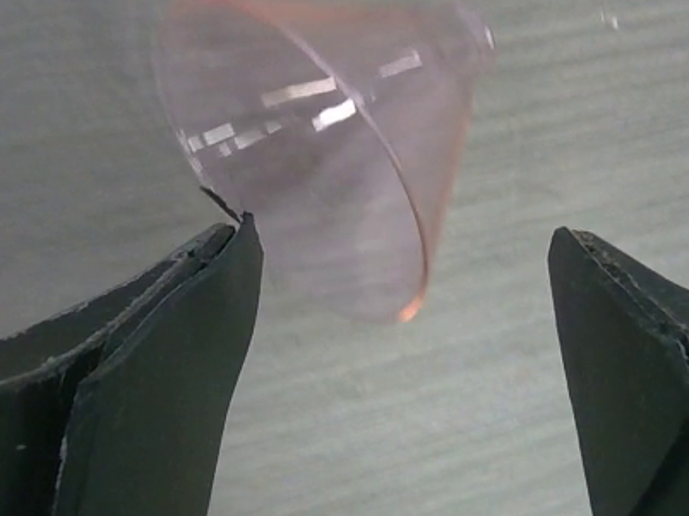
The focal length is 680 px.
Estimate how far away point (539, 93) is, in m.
0.283
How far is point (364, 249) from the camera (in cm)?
26.3
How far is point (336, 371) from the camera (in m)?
0.260
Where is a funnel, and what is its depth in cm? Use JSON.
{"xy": [321, 115], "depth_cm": 26.0}
